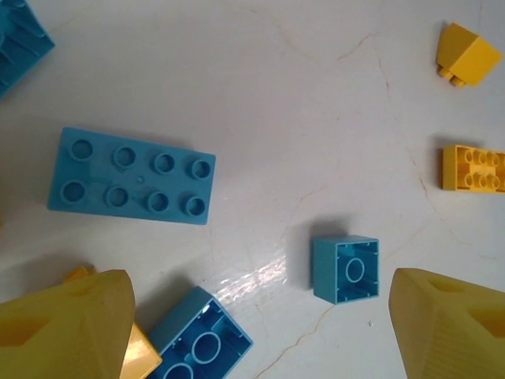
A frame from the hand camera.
Exchanging the small blue cube @ x=345, y=269 with the long blue lego @ x=132, y=174, does the long blue lego @ x=132, y=174 travel toward the image's right or left side?
A: left
B: right
B
Suppose the image is mirrored across its vertical midline. Is the long blue lego @ x=132, y=174 then left or right of centre?
A: left
B: right
B
To put the small blue cube @ x=345, y=269 at the image centre by sliding the object itself, should it move right or left?
A: left
B: right
A
Scanning the photo bottom row first and moving up, which gets encountered later, the long blue lego @ x=132, y=174 or the small blue cube @ x=345, y=269?
A: the long blue lego
B: the small blue cube
A
